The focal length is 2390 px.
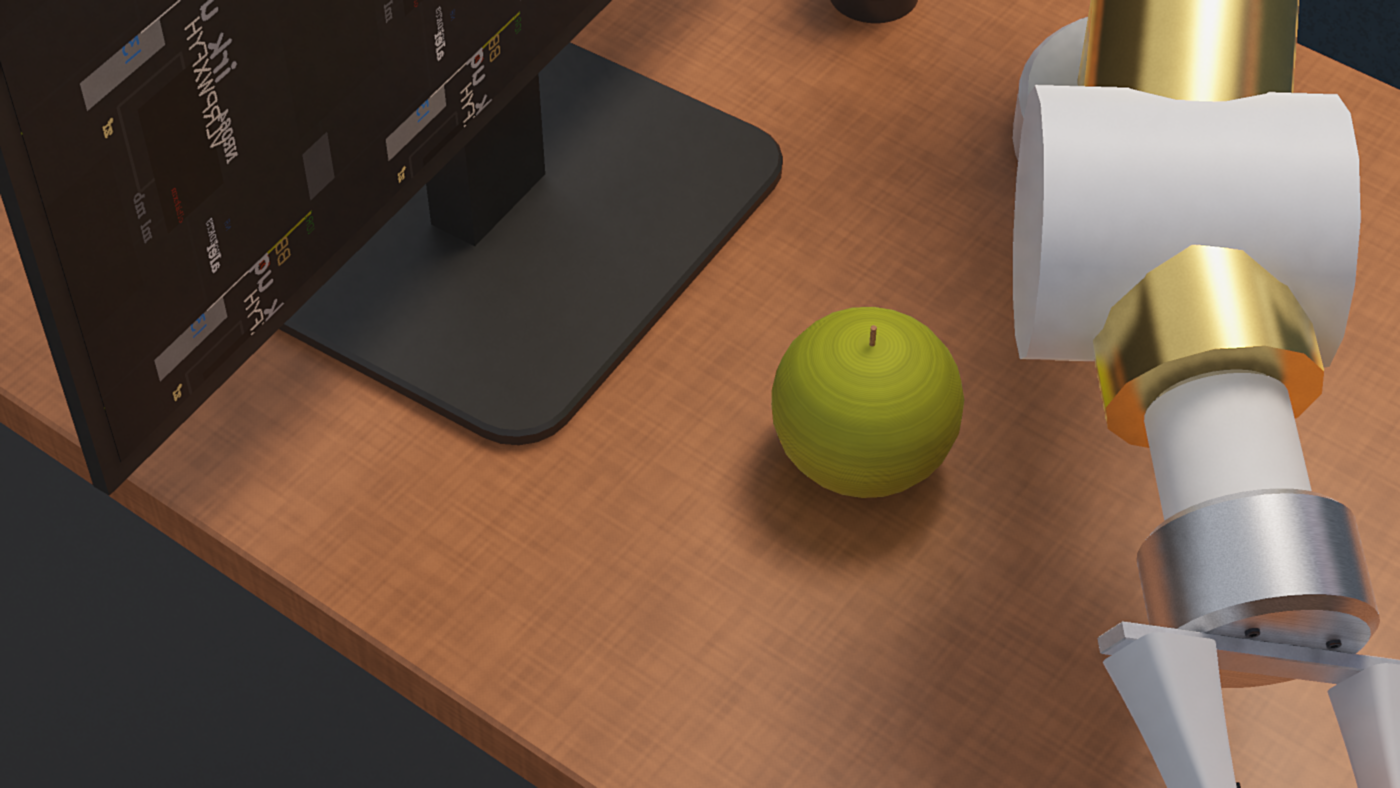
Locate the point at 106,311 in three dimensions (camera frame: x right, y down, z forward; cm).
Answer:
(-20.9, -2.9, 84.4)

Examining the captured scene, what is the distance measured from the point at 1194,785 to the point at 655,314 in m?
0.405

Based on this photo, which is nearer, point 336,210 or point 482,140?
point 336,210

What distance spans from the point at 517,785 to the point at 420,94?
111.4 centimetres

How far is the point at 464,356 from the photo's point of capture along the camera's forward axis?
1.044 m

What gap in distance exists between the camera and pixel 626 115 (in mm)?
1140

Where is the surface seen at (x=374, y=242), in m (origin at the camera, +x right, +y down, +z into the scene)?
(-0.148, -0.069, 1.087)

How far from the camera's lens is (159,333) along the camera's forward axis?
879 mm

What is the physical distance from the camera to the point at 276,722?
2024 mm

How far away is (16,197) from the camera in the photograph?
2.542 feet

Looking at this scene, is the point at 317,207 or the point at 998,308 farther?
the point at 998,308

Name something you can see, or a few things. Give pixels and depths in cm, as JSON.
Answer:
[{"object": "monitor", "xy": [303, 154], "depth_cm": 91.0}]

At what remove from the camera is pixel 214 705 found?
2.035 metres

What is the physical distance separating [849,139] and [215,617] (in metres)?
1.115

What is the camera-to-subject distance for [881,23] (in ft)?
3.927

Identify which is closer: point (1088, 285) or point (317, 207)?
point (1088, 285)

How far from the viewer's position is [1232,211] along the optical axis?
806mm

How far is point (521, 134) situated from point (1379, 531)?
16.17 inches
